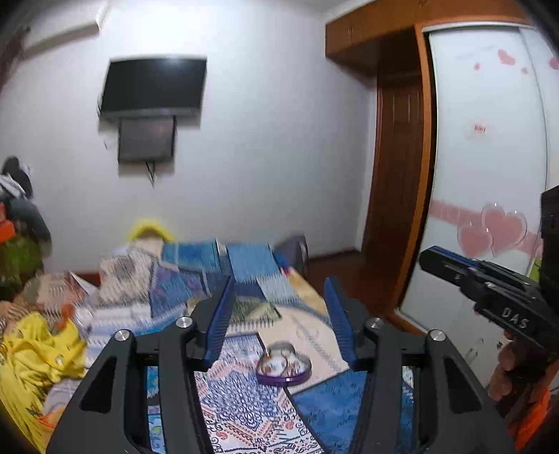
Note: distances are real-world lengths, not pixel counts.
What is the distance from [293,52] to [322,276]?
204.5cm

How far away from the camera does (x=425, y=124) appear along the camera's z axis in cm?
95.1

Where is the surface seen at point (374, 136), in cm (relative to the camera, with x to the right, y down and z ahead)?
(100.9, -95.7, 203.1)

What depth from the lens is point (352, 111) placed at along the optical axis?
6.228ft

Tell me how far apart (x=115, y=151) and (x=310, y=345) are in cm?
156.0

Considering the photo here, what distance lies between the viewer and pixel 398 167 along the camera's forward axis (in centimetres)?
181.2

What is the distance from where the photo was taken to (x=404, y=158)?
174.1 cm

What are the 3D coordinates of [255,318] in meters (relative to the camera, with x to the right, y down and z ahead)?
(-0.059, 0.229, 0.512)

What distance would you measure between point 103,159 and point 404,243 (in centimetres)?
255.0

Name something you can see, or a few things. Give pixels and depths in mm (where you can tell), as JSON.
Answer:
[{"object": "wooden door", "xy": [398, 195], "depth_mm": 1852}, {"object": "patterned bedspread", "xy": [244, 405], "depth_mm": 276}, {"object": "purple heart-shaped tin", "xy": [284, 366], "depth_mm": 350}, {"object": "yellow cloth", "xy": [37, 356]}]

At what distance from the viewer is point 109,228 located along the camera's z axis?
122.6 cm

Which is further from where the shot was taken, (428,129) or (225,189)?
(225,189)

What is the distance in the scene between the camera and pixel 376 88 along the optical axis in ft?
6.165

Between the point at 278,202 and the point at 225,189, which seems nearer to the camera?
the point at 225,189

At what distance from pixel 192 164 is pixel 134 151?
430 millimetres

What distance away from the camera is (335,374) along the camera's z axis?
332mm

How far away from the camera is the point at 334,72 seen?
167.9 cm

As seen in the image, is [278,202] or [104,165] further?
[278,202]
